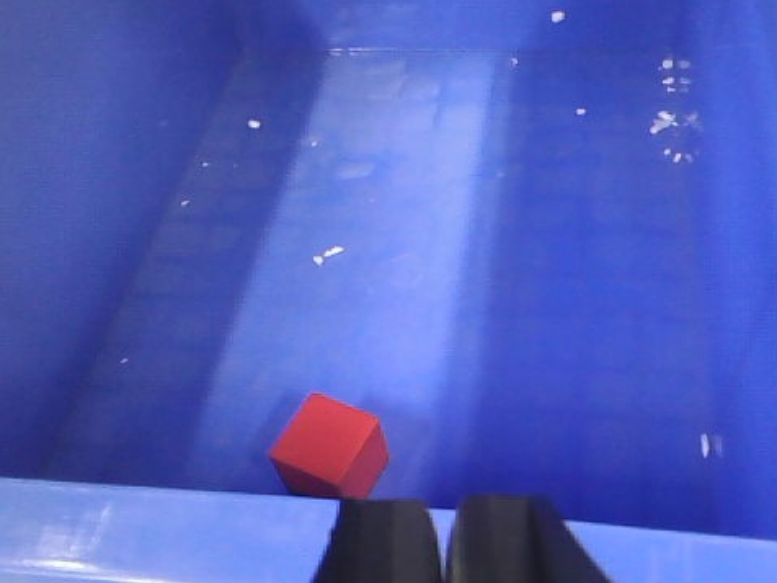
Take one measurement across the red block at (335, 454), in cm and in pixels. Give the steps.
Real size ≈ 4.7 cm
Edges: (285, 430), (378, 476)
Size in the image = √((378 - 285)² + (476 - 430)²) = 104 px
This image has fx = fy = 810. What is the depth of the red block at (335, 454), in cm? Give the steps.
Depth = focal length · real size / size in the image = 810 · 4.7 / 104 = 36.6 cm
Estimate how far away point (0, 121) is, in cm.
35.1
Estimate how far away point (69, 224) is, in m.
0.400
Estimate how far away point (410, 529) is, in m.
0.098
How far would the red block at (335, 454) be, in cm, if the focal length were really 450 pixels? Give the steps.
Depth = focal length · real size / size in the image = 450 · 4.7 / 104 = 20.3 cm
